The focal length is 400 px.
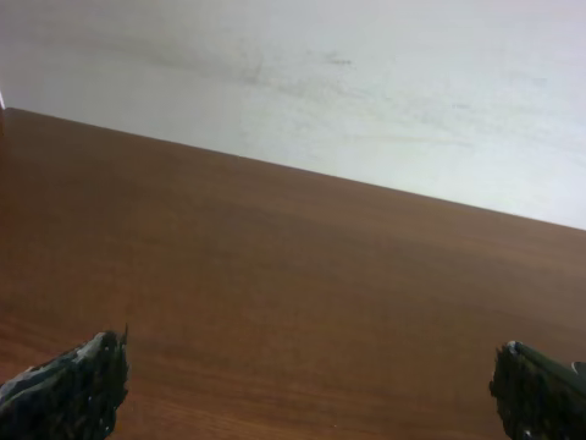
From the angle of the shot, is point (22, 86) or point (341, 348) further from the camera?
point (22, 86)

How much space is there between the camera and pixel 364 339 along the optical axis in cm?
33.7

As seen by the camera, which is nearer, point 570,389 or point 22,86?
point 570,389

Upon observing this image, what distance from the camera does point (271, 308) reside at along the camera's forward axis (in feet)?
1.16

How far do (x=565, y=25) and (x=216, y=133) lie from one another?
0.50 metres

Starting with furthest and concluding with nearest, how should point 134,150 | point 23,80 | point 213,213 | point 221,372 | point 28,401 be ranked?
point 23,80 → point 134,150 → point 213,213 → point 221,372 → point 28,401

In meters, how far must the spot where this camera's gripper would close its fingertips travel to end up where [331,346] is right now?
0.24

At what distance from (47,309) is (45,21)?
473 millimetres

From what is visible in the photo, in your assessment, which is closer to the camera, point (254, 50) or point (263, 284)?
point (263, 284)

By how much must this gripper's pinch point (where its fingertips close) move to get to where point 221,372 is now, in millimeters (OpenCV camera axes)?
(-56, 76, 195)

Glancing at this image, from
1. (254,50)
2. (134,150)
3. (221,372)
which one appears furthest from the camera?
(134,150)

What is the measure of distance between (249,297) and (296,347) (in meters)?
0.07

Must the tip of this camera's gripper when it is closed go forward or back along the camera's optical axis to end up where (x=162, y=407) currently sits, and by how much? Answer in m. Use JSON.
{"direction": "forward", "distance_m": 0.167}

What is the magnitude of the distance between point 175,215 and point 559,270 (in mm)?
478

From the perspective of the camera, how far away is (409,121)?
0.56 m

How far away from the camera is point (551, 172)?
561 millimetres

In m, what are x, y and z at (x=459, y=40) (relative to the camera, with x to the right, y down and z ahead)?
(0.218, -0.234, 0.504)

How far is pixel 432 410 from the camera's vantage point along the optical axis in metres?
0.28

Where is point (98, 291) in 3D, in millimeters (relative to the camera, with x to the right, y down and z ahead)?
(-163, 60, 343)

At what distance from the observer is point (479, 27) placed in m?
0.49

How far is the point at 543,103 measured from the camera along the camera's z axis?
0.52 metres

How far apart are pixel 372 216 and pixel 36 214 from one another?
1.272ft

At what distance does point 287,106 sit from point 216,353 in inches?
15.38

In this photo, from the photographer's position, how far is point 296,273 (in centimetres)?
40.3

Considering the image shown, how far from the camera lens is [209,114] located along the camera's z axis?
0.61 metres

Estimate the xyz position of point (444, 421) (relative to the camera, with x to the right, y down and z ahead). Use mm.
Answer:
(110, 145, 278)

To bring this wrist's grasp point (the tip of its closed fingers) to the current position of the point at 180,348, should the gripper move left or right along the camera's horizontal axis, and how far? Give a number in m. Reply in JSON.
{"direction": "left", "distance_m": 0.090}
